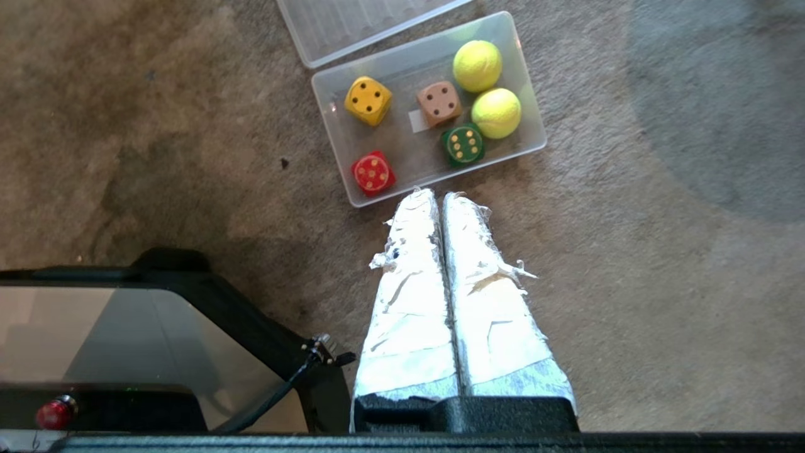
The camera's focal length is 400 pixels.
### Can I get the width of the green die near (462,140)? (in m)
approximately 0.052 m

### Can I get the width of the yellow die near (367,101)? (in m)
approximately 0.057 m

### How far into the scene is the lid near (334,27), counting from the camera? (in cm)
approximately 58.2 cm

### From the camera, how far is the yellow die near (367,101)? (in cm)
approximately 53.9 cm

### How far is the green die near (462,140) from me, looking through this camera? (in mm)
approximately 544 mm

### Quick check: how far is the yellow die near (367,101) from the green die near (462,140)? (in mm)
approximately 138 mm

